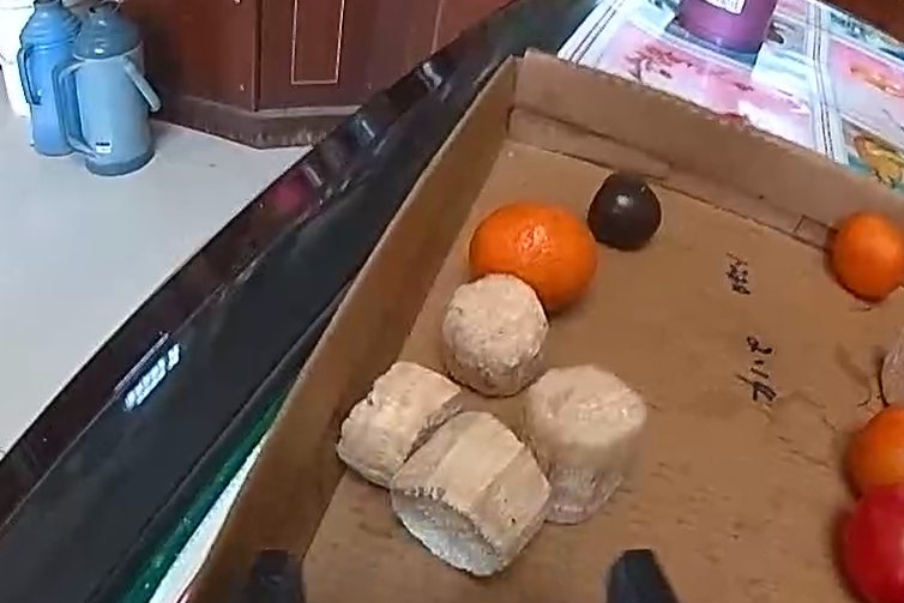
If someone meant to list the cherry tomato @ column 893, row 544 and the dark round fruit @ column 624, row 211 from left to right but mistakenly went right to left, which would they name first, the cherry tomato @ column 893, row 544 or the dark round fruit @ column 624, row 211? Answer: The cherry tomato
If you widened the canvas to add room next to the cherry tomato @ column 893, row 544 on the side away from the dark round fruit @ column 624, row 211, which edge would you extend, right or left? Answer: Right
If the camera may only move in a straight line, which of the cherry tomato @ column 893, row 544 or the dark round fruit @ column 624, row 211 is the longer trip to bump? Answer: The dark round fruit
